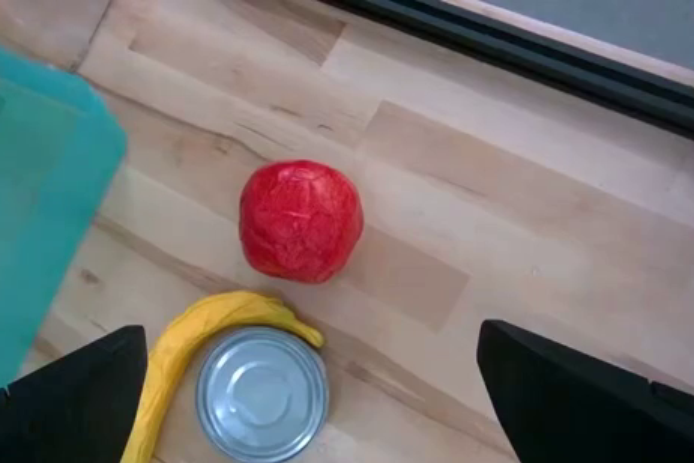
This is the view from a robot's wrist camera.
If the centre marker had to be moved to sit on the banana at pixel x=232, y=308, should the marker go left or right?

Left

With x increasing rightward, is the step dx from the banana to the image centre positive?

Yes

